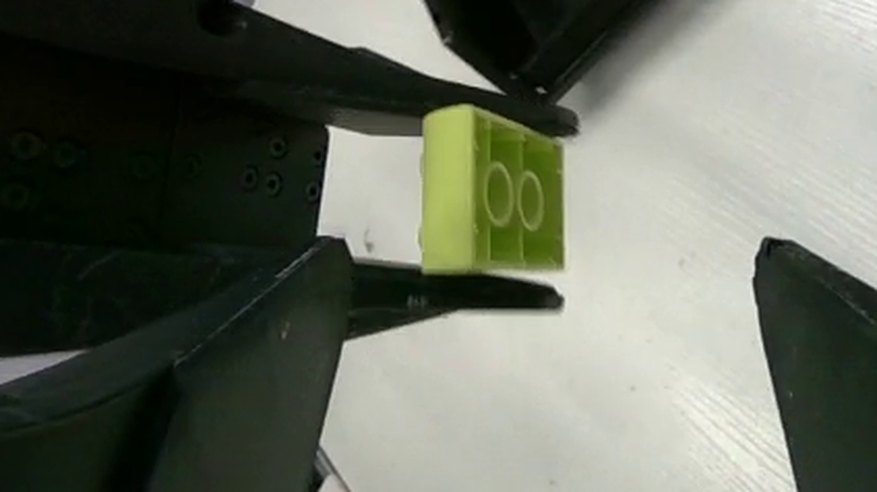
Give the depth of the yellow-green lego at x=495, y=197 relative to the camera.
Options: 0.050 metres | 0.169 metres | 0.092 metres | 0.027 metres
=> 0.169 metres
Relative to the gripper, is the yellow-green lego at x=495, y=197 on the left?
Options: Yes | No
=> Yes
